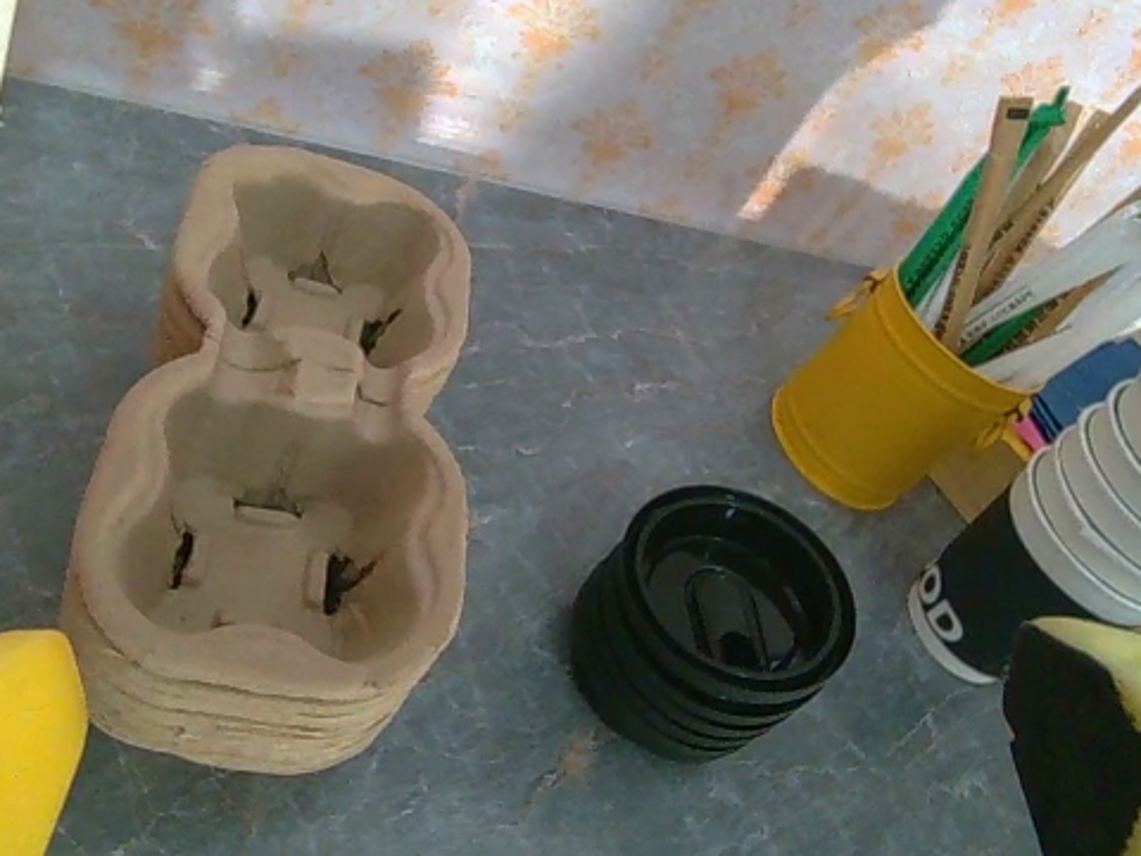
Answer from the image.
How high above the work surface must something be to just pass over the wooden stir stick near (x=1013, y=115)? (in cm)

It reaches 21.7cm.

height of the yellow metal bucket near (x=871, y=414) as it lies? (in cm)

Its top is 10.6cm up.

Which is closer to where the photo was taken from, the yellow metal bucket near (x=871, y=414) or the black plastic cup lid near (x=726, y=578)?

Should be the black plastic cup lid.

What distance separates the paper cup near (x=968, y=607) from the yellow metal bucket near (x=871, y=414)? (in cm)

Close to 10.5cm.

